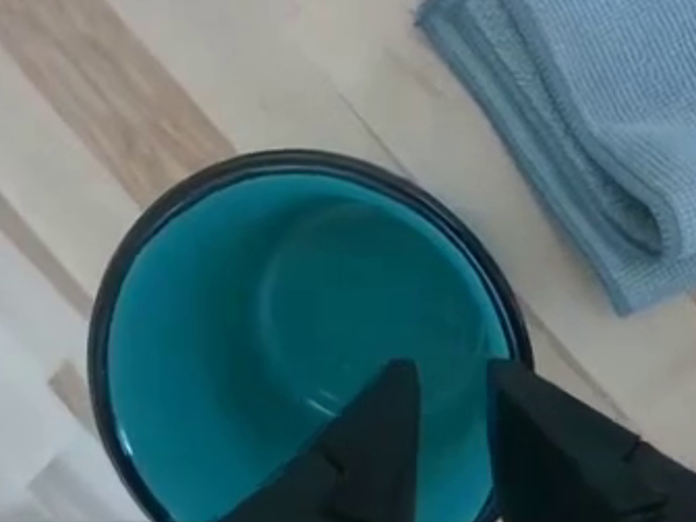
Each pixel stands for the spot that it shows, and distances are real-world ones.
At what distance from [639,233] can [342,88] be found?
0.381 ft

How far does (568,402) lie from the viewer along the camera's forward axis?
0.280ft

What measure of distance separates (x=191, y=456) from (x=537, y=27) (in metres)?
0.169

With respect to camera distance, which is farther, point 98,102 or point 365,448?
point 98,102

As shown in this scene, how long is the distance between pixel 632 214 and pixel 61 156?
0.222 m

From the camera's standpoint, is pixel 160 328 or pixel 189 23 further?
pixel 189 23

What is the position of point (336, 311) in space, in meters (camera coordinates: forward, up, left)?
(0.254, -0.019, 0.004)

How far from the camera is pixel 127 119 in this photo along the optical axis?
10.72 inches

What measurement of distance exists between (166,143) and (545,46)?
147 millimetres

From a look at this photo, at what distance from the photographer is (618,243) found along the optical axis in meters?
0.205

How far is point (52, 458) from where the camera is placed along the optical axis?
0.991ft

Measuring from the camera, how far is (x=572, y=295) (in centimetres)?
23.5

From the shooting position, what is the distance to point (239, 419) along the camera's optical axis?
0.743ft

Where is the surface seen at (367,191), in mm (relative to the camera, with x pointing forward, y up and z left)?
(155, 16, -5)

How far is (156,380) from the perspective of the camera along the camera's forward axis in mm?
193

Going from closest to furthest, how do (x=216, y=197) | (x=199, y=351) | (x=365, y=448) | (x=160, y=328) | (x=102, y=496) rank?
(x=365, y=448)
(x=216, y=197)
(x=160, y=328)
(x=199, y=351)
(x=102, y=496)

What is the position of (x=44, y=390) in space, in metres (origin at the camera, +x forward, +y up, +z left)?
(0.299, -0.056, 0.131)

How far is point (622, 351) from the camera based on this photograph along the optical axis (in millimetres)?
233

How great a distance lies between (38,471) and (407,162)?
0.213 metres

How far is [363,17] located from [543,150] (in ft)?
0.264

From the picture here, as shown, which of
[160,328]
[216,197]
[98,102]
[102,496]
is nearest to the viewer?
[216,197]

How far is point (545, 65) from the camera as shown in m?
0.216
